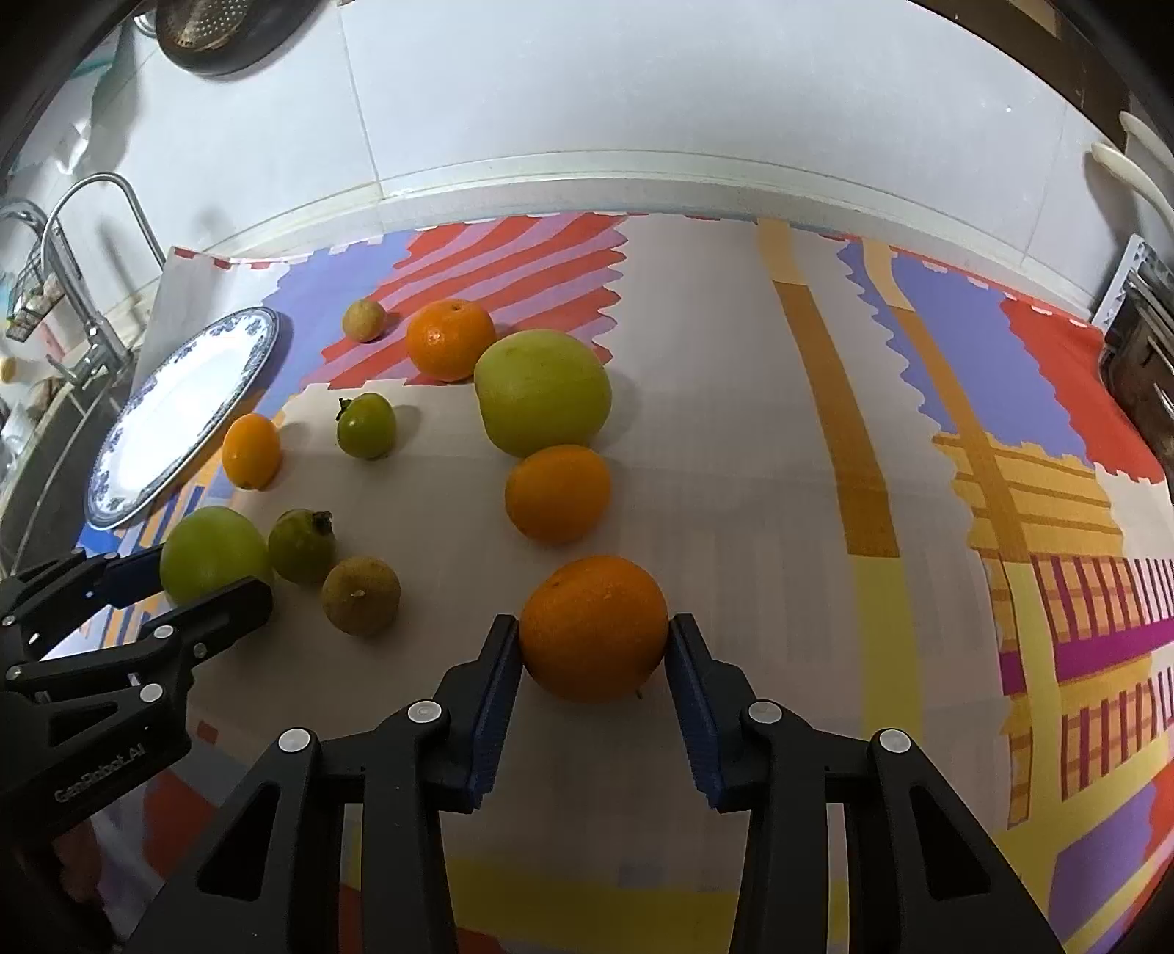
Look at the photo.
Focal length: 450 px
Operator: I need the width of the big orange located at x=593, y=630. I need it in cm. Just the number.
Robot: 3.6
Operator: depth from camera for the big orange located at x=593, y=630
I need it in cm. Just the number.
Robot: 10.1
